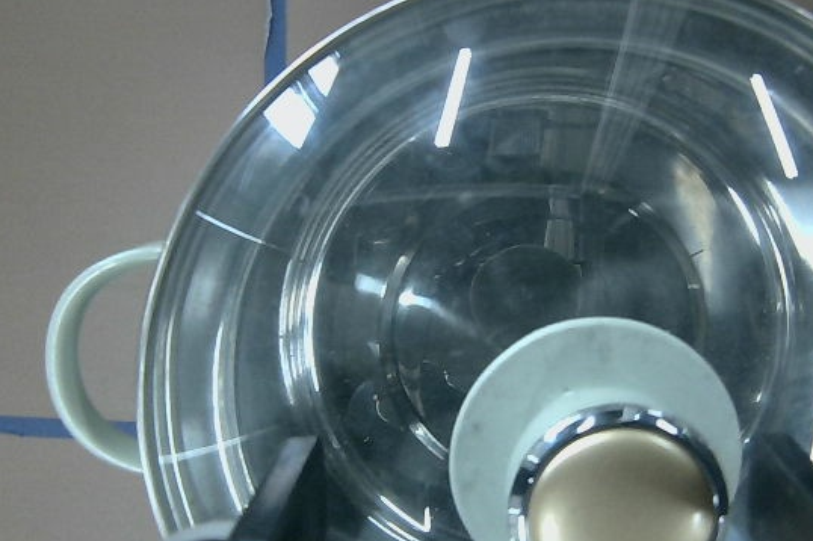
if the hand moves 9 inches straight ahead, does it still fall short of the pot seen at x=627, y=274
Write 1 for yes and 0 for no.
0
is the gripper right of the pot
Write 1 for yes and 0 for no.
0
camera image wise should i go up or down to be aiming at the pot
up
